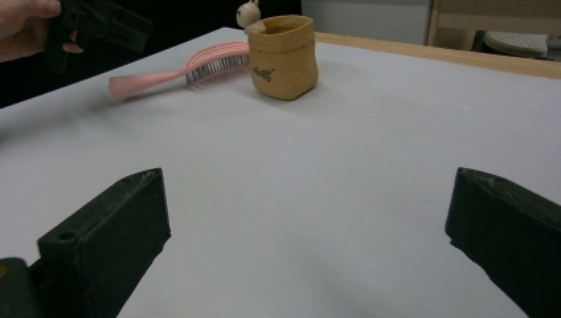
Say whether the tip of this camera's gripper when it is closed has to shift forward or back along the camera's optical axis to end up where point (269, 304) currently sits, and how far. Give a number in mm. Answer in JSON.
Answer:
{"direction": "forward", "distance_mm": 47}

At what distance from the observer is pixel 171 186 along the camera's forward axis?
0.253 meters

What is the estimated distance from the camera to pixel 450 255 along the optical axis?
0.164 metres

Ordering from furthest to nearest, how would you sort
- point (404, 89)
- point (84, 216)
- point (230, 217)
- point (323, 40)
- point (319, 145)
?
1. point (323, 40)
2. point (404, 89)
3. point (319, 145)
4. point (230, 217)
5. point (84, 216)

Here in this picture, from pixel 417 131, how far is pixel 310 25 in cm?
15.7

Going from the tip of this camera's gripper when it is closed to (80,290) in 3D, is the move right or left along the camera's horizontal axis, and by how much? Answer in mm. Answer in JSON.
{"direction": "left", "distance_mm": 49}

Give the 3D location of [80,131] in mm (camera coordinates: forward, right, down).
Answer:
(365, -256, -34)

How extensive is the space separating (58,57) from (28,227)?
0.243 metres

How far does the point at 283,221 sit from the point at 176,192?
101 millimetres

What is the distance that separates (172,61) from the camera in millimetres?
536

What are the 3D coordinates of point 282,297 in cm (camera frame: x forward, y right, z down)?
(16.1, 0.1, 7.8)

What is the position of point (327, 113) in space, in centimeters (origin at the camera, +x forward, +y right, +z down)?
(30.5, 5.0, -4.8)

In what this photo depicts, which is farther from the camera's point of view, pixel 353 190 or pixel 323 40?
pixel 323 40

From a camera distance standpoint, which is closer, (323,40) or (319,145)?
(319,145)

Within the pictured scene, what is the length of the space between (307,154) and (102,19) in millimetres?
291

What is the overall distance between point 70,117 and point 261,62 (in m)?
0.294

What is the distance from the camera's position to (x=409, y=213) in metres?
0.190

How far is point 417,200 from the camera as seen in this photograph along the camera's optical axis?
198 mm

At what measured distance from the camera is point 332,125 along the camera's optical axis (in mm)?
287

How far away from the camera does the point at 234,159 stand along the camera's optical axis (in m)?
0.267

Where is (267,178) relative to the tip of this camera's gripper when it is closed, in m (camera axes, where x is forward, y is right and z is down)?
(0.128, -0.019, 0.010)

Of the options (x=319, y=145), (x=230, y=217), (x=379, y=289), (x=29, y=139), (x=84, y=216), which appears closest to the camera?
(x=84, y=216)

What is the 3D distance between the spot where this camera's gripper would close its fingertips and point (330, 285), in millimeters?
84

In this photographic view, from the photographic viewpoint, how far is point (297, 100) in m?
0.340

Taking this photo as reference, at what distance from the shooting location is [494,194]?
75 millimetres

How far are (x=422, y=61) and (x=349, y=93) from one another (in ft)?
0.391
